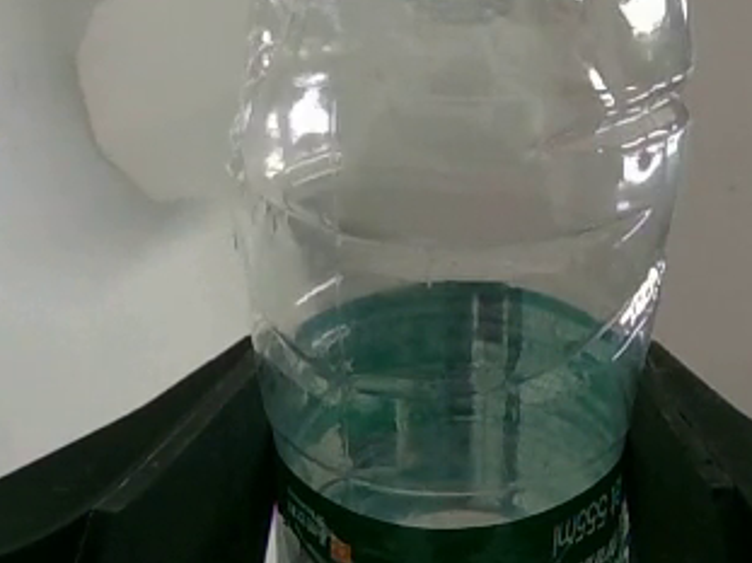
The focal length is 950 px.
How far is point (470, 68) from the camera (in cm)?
11.0
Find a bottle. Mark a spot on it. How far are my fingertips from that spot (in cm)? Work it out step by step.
Where the fingertips would meet: at (442, 353), depth ≈ 14.9 cm
Bottle: at (463, 119), depth ≈ 10.8 cm
Ahead = object depth - fingertip depth = 10.8 - 14.9 = -4.1 cm
Right of the fingertips ≈ 0.4 cm
Down from the fingertips ≈ -3.2 cm
Straight-line distance = √(ahead² + right² + down²) = √((-4.1)² + 0.4² + (-3.2)²) = 5.2 cm
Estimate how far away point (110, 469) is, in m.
0.090
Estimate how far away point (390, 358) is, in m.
0.109
